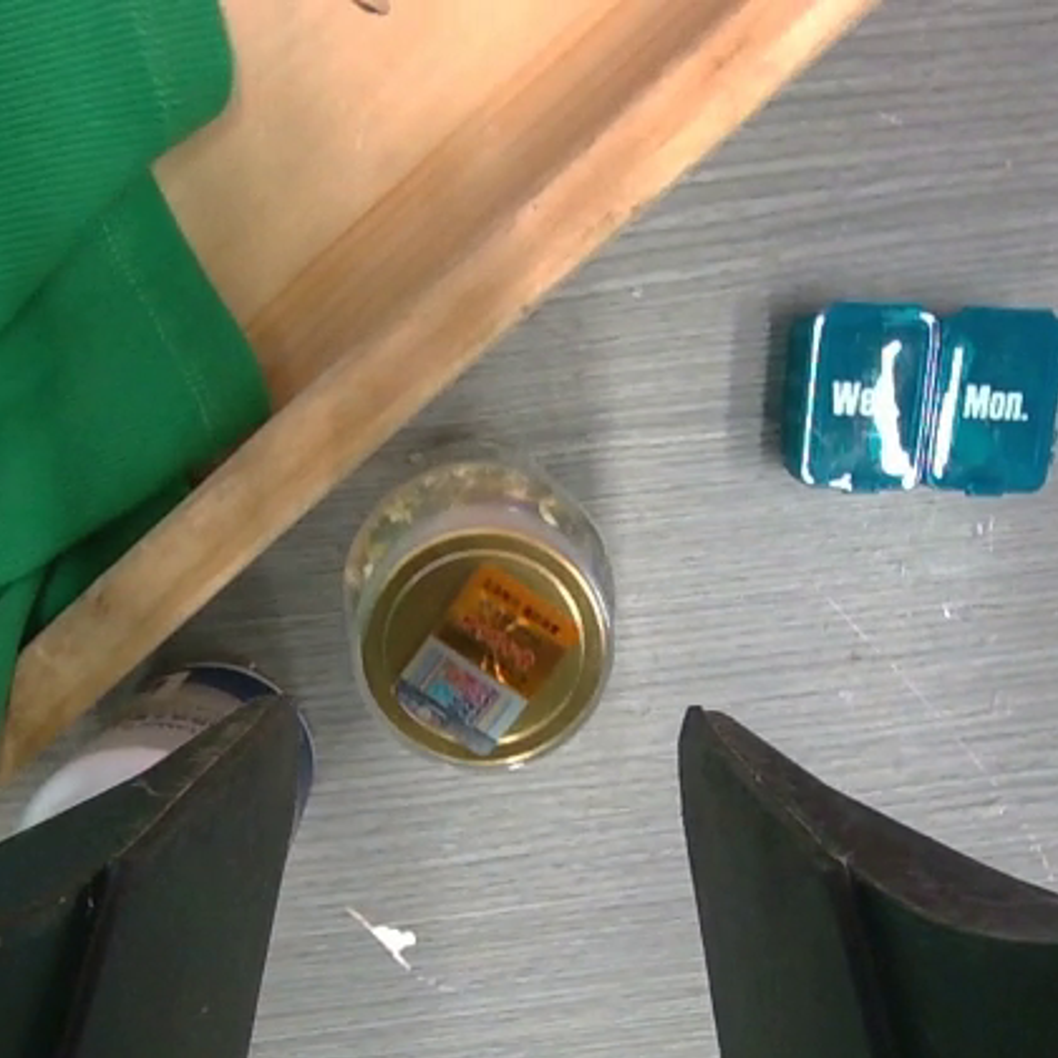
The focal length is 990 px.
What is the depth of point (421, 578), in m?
0.14
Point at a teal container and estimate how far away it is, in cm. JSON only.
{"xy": [928, 396], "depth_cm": 21.3}
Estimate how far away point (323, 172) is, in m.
0.21
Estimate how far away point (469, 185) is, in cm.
21.7
